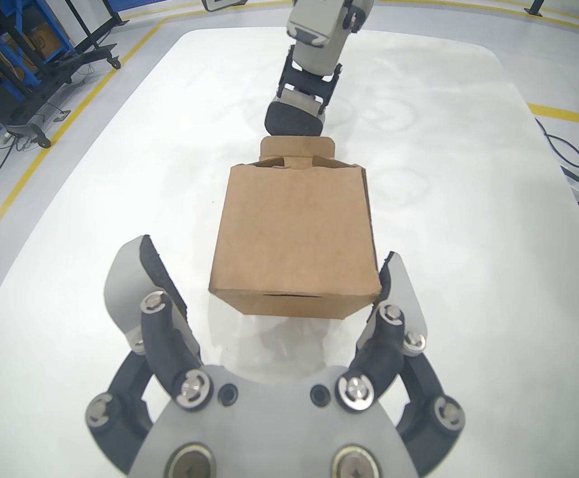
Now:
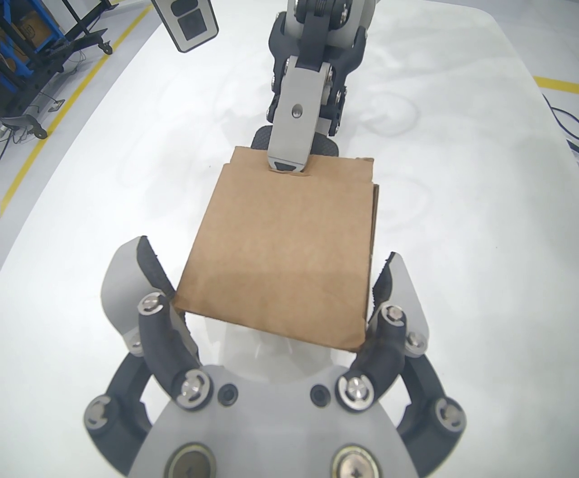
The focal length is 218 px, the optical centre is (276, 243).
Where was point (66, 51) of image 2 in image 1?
[75, 64]
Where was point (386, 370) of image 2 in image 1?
on the gripper
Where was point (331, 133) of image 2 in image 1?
hidden
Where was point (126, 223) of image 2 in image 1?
hidden
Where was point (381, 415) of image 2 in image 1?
on the gripper
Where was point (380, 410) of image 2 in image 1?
on the gripper
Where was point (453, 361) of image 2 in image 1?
hidden
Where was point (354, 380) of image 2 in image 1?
on the gripper
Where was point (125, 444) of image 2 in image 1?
on the gripper
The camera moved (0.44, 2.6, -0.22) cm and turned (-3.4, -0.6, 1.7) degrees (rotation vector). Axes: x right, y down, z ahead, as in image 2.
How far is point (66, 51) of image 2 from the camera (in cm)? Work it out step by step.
Same point in image 1: (75, 64)
Lens distortion: too large to triangulate
Estimated depth ~ 153.2 cm
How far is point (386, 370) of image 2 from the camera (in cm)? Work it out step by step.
Same point in image 1: it moves with the camera, so can't triangulate
Estimated depth ~ 6.4 cm
